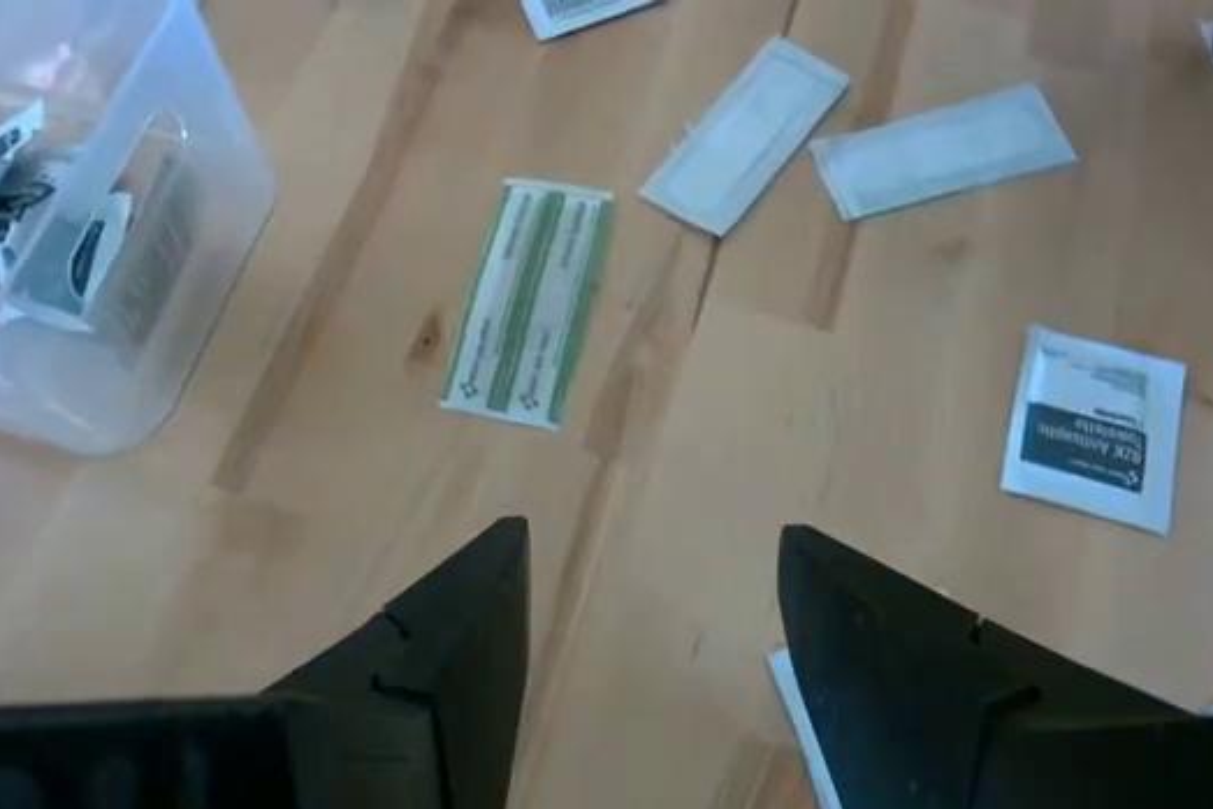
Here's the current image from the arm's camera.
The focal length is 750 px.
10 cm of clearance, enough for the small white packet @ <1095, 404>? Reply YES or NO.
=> YES
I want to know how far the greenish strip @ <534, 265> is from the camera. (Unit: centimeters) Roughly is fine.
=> 26 cm
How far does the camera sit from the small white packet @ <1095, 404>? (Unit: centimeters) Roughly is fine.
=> 23 cm
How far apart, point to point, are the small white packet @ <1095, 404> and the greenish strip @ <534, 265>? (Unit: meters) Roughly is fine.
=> 0.19 m
